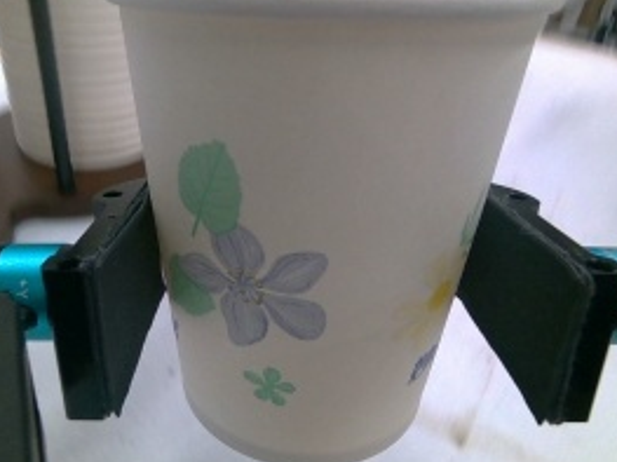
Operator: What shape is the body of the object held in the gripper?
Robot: Round, tapering towards the bottom
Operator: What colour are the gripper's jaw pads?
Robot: Black
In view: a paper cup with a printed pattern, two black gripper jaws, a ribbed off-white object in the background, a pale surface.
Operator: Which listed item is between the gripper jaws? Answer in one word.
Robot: Cup
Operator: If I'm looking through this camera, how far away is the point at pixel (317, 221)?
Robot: around 6.8 centimetres
